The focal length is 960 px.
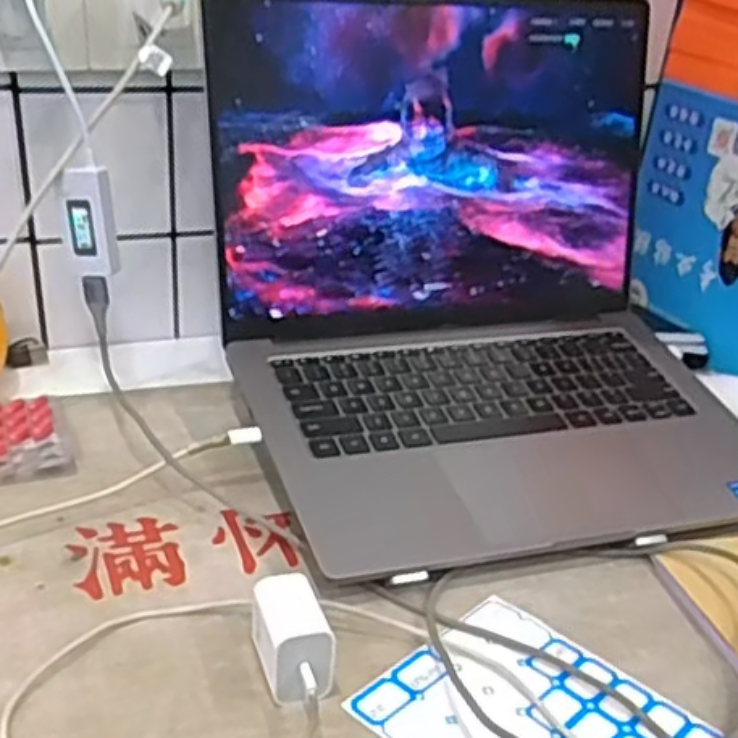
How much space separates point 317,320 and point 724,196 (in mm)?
341

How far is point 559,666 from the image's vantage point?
1.495ft

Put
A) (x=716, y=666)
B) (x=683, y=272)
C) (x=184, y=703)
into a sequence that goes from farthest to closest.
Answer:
(x=683, y=272) > (x=716, y=666) > (x=184, y=703)

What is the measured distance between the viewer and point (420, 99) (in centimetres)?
67.6

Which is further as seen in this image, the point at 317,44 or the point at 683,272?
the point at 683,272

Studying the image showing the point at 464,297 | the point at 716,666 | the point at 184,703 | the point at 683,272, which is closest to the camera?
the point at 184,703

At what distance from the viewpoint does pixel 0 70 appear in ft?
2.10

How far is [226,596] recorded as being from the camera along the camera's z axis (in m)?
0.48

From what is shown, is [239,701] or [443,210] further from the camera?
[443,210]

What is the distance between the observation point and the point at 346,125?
659mm

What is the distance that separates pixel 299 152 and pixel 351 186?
1.62 inches

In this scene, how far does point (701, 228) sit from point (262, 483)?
43.5cm

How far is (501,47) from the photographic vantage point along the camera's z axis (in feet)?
2.27

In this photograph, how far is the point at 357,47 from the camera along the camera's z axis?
2.147ft

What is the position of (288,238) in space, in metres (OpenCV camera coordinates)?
(-0.054, -0.083, 0.654)

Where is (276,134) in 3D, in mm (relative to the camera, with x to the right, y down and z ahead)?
(-59, -145, 639)

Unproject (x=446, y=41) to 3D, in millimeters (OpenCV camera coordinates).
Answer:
(49, -210, 676)

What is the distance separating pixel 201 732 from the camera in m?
0.40

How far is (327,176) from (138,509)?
25.6 centimetres

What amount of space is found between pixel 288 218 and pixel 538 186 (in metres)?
0.19

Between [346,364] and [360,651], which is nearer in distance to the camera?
[360,651]

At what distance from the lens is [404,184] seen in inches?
26.77

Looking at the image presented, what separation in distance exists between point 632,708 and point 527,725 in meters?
0.05
